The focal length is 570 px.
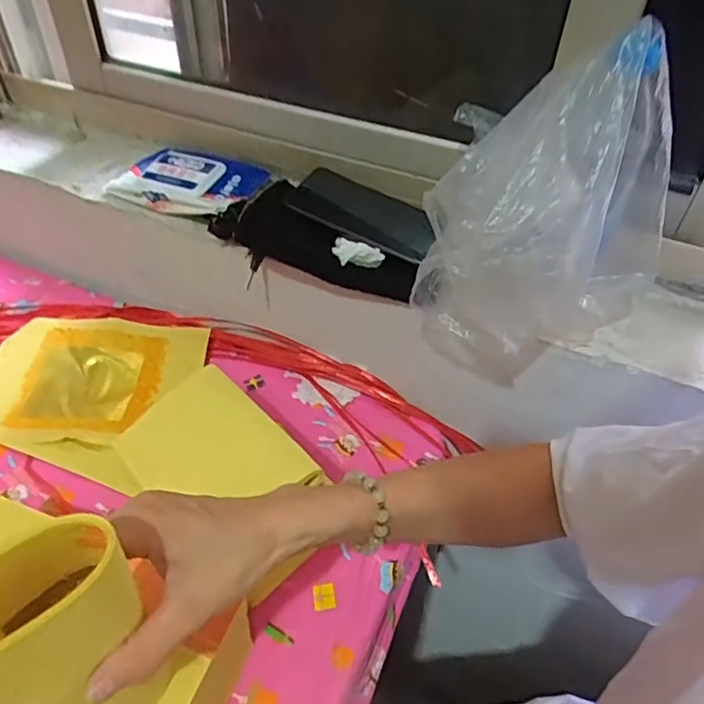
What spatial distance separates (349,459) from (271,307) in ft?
0.614

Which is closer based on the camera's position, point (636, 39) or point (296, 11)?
point (636, 39)

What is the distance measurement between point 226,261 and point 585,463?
16.13 inches

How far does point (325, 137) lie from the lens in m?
0.579

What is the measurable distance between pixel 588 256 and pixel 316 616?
34.4 centimetres

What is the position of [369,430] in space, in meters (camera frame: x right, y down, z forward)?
(0.018, 0.080, 0.576)

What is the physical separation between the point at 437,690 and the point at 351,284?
93.0cm

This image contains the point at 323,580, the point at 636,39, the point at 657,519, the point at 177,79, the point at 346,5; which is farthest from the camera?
the point at 177,79

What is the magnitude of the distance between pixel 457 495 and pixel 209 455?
0.198m

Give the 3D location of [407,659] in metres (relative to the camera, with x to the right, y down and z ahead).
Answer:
(0.107, 0.589, 1.087)

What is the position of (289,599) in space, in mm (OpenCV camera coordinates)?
(-50, 201, 460)

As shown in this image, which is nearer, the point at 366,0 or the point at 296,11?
the point at 366,0

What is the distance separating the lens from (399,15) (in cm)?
47.4

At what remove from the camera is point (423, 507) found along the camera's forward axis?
360 millimetres

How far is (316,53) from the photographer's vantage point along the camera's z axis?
71.1 centimetres

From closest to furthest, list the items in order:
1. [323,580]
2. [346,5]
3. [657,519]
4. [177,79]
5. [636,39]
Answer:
1. [657,519]
2. [636,39]
3. [323,580]
4. [346,5]
5. [177,79]

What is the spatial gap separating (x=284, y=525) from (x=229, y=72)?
0.540m

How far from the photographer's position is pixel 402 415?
596mm

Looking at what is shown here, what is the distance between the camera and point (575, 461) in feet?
1.253

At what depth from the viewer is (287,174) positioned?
0.643 metres

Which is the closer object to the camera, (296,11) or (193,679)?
(193,679)

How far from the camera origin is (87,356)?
628mm

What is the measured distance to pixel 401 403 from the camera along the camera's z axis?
1.978 feet
